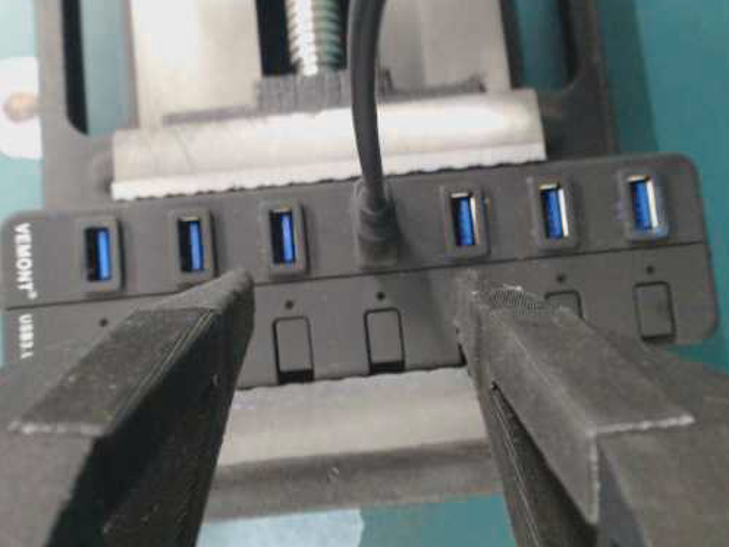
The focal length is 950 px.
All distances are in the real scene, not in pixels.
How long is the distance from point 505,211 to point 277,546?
0.384ft

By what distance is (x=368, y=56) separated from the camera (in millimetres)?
122

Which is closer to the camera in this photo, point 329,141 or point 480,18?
point 329,141

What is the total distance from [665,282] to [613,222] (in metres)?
0.018

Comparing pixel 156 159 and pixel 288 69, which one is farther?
pixel 288 69

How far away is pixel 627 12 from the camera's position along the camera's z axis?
29.5 centimetres

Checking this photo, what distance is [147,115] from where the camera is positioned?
256mm

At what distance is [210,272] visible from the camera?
0.719 ft

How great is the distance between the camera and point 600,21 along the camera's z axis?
0.294 m

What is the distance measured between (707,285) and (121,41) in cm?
18.7

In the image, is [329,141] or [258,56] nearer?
[329,141]

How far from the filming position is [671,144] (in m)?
0.288

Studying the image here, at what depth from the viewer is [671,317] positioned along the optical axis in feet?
0.725

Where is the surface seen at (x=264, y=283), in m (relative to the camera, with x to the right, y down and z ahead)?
(-0.023, 0.002, 0.221)

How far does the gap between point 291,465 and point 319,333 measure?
3.1cm

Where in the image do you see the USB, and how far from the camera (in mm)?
(374,229), 208 mm

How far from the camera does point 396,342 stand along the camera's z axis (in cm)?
22.0

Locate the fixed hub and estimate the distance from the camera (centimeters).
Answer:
[346,343], 21.9 centimeters

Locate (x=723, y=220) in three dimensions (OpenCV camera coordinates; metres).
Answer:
(0.107, -0.016, 0.284)
